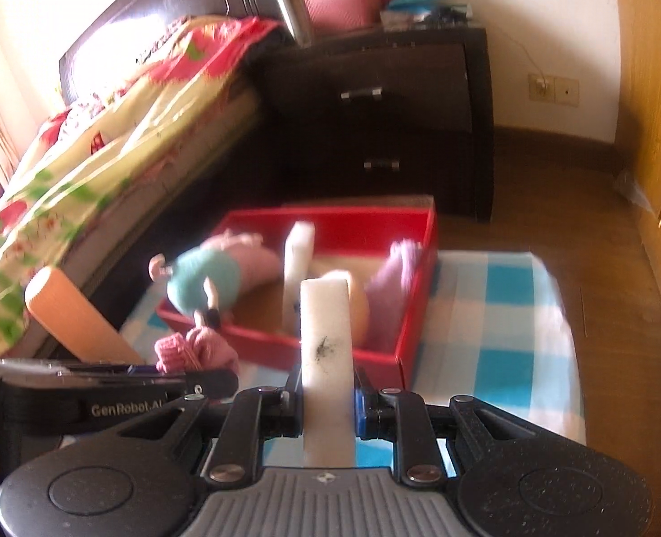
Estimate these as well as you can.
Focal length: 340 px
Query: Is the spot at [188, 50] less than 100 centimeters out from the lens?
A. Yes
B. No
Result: A
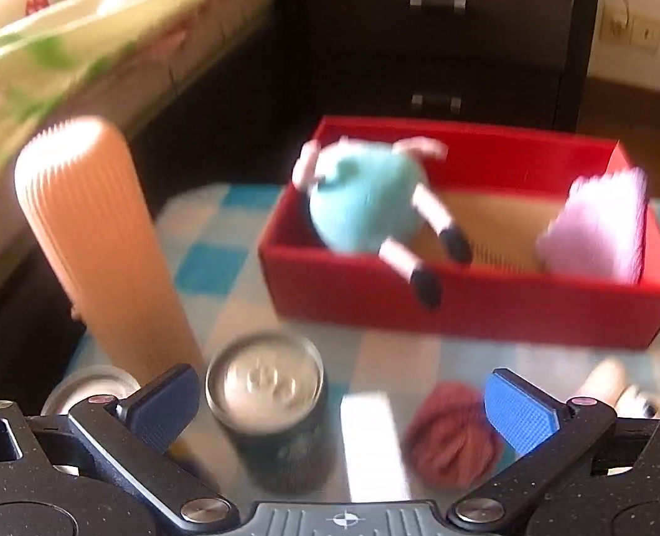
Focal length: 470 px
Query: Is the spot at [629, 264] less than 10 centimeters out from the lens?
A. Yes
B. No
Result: B
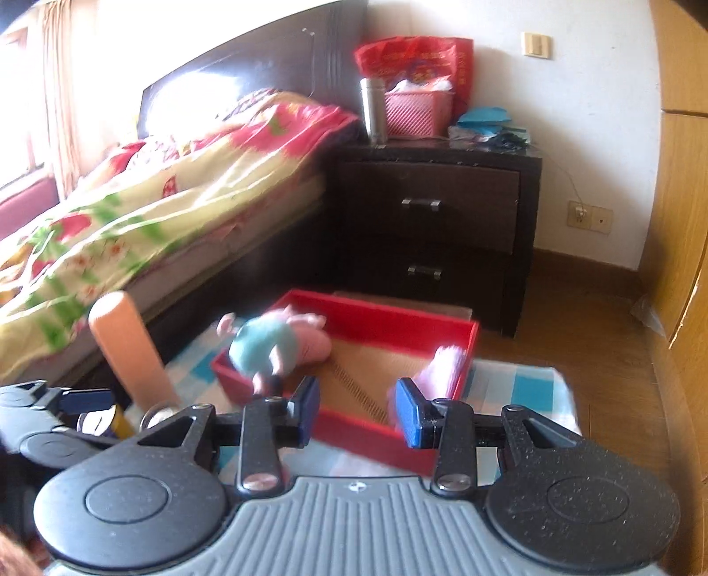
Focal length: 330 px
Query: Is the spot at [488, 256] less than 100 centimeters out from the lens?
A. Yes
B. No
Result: A
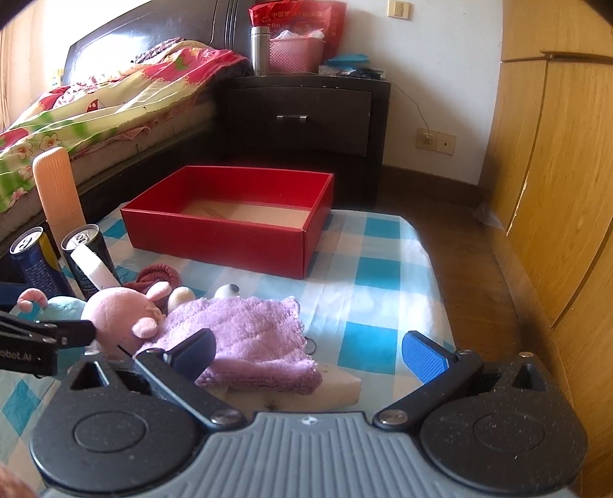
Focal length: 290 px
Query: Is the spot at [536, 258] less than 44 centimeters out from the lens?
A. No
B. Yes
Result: A
